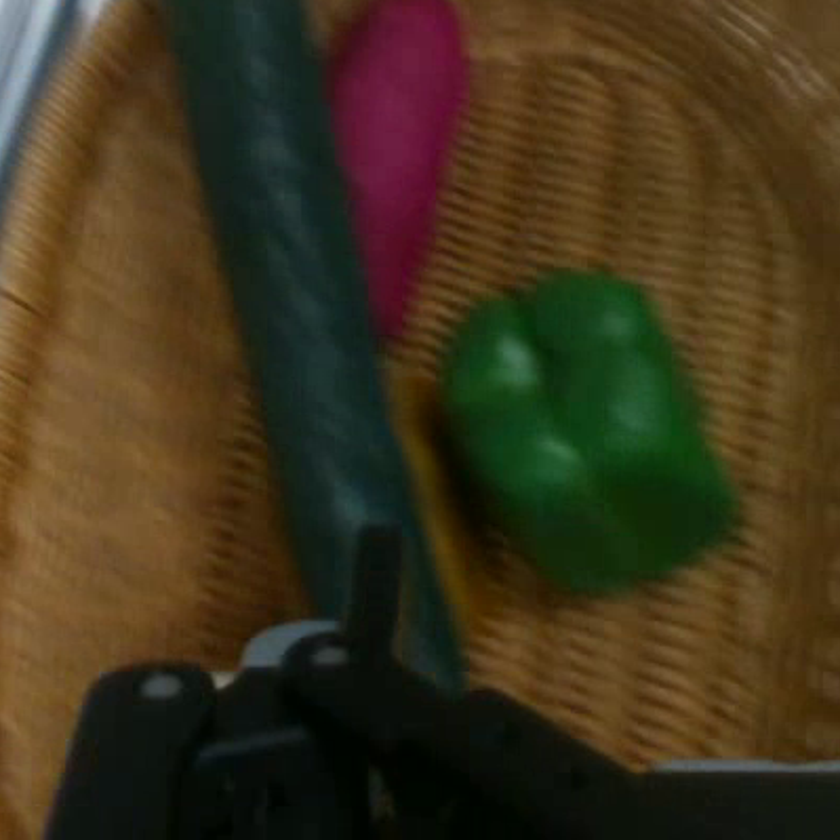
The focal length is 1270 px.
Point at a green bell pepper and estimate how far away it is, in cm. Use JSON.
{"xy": [586, 432], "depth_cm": 31.4}
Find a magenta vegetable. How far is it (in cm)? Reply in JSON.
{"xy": [394, 125], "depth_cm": 37.2}
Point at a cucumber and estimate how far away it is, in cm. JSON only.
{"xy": [270, 209], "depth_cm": 31.6}
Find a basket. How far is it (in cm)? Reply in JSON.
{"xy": [809, 148], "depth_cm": 37.2}
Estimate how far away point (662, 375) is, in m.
0.32
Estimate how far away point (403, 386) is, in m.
0.35
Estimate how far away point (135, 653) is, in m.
0.38
